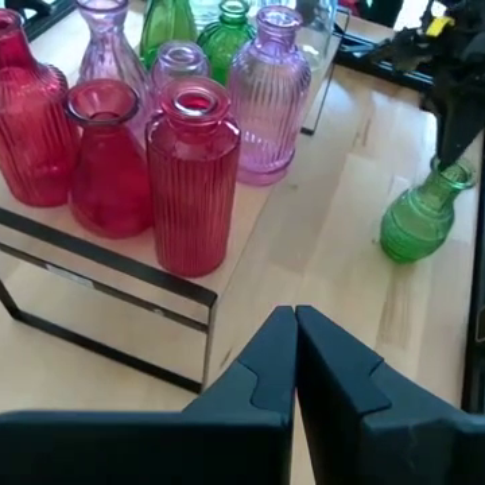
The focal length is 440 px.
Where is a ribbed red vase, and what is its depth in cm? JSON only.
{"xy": [194, 132], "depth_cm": 22.2}
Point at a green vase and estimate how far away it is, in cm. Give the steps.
Pixel: (418, 214)
Edges: (387, 255), (471, 165)
Size in the image = √((471 - 387)² + (255 - 165)²) = 123 px
Real size ≈ 13.6 cm
Distance from the camera = focal length × real size / size in the image = 440 × 13.6 / 123 = 48.7 cm
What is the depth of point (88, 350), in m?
0.42
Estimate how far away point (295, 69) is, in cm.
30.4
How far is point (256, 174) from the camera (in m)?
0.35
